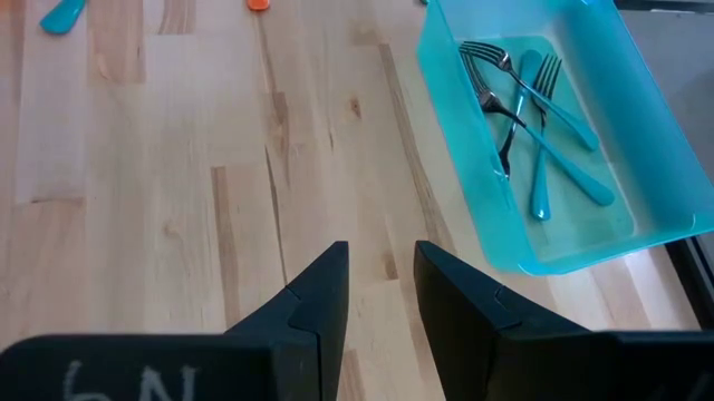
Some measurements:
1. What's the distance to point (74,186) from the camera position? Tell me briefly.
It's about 261 millimetres away.
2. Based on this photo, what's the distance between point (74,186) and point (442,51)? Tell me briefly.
Best guess: 304 millimetres.
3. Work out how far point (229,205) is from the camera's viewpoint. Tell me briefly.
The camera is 279 millimetres from point (229,205).
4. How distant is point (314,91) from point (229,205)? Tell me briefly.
About 125 millimetres, straight-line.
